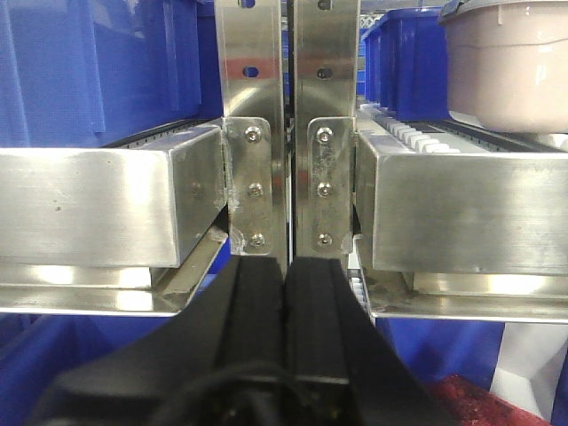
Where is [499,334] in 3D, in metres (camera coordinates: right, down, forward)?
(0.432, 0.269, 0.846)

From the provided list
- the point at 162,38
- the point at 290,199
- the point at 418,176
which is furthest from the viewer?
the point at 162,38

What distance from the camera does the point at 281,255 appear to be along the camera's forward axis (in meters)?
0.388

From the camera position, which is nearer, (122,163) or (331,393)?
(331,393)

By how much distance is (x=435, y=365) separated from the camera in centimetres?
87.9

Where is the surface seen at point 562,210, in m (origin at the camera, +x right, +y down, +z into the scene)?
(0.158, 0.010, 0.242)

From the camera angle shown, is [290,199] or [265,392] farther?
[290,199]

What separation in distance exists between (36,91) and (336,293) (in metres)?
0.310

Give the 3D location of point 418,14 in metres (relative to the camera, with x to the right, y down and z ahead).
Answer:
(0.220, -0.271, 0.670)

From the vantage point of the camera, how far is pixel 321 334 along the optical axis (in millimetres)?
78

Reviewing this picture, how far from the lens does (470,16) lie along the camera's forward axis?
0.492m

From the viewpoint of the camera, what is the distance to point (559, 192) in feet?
0.793

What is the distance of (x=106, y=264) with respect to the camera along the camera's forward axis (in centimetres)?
25.0

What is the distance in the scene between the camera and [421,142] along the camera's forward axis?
423 mm

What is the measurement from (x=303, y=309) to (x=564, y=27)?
474mm

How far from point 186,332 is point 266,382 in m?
0.019

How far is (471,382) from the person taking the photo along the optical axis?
0.926m

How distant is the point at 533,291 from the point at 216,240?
22.9 centimetres

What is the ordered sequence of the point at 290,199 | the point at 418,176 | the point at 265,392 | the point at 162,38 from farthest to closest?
the point at 162,38 → the point at 290,199 → the point at 418,176 → the point at 265,392

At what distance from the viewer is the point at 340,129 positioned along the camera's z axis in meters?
0.342

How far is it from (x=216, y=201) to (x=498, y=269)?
19.3cm

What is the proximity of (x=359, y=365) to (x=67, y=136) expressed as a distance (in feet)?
1.108

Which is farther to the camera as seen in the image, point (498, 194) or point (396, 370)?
point (498, 194)
